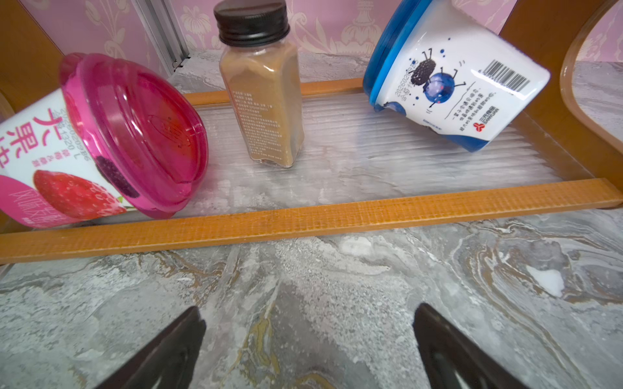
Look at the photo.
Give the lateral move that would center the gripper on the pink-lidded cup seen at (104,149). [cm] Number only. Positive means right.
-10.9

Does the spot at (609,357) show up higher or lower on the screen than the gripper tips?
lower

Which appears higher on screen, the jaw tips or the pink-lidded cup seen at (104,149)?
the pink-lidded cup seen at (104,149)

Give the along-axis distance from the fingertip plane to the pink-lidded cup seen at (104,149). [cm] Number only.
5.1

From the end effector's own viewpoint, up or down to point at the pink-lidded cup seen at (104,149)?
up

